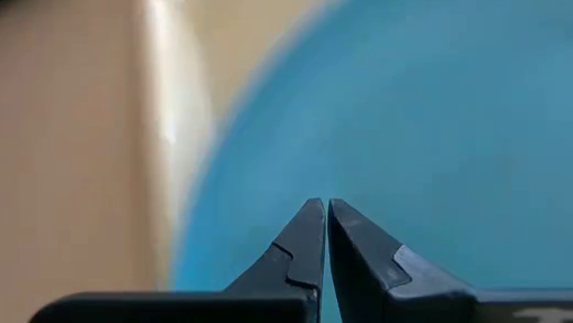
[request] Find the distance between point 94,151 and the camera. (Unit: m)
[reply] The range from the camera to point 94,151 is 0.208 m.
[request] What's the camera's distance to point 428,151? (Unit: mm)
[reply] The camera sees point 428,151 at a depth of 138 mm.
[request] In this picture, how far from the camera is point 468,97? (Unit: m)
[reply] Seen from the camera, point 468,97 lies at a depth of 0.139 m.
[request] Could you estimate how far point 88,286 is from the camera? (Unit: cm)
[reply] Point 88,286 has a depth from the camera of 18.2 cm.
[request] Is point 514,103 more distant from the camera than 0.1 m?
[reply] yes
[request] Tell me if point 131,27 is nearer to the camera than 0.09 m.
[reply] no
